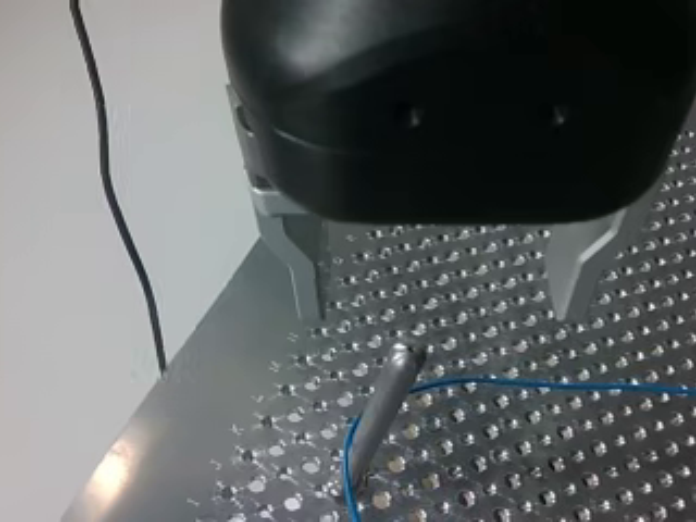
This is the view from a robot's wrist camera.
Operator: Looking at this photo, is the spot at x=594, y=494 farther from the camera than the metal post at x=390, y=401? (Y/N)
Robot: Y
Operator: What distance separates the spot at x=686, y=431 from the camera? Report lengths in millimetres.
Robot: 375 mm
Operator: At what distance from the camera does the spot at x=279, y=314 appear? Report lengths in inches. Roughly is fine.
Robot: 15 in
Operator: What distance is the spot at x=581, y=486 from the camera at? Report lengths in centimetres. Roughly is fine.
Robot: 35 cm
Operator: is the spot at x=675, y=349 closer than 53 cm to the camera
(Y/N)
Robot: Y
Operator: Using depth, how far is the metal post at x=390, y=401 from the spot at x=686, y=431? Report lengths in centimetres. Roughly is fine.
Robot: 24 cm
